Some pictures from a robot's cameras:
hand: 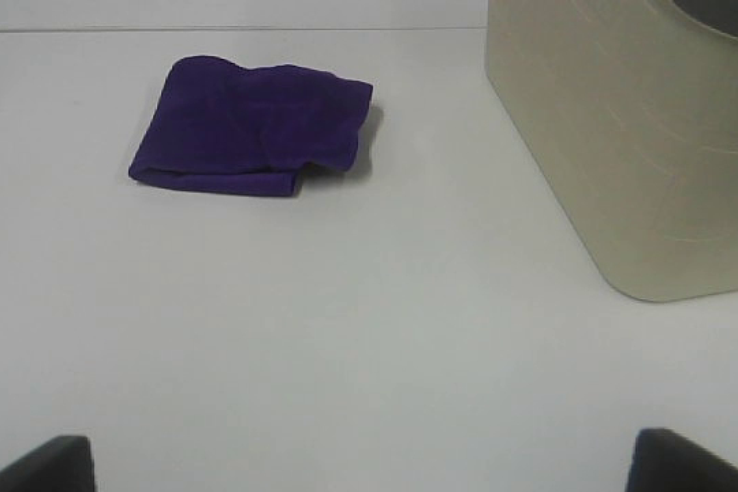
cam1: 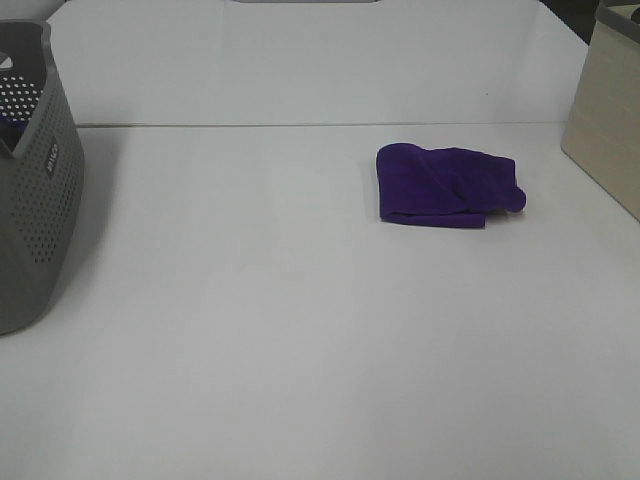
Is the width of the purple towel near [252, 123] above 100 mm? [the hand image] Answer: yes
